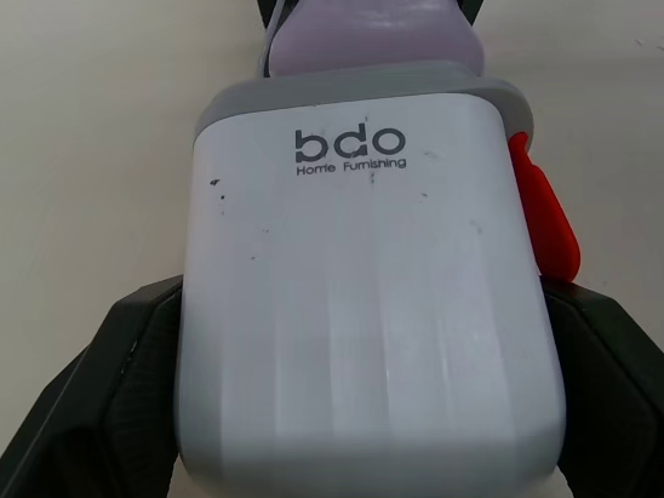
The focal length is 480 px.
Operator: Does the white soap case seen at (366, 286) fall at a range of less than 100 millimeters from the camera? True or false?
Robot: true
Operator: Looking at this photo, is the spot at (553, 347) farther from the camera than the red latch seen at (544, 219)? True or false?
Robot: false
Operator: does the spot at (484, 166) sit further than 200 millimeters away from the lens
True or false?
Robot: false
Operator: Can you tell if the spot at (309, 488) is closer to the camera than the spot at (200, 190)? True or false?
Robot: true
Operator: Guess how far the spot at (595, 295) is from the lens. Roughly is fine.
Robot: About 76 millimeters from the camera.
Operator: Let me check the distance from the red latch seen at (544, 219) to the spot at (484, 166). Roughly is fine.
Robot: Somewhere around 21 millimeters.
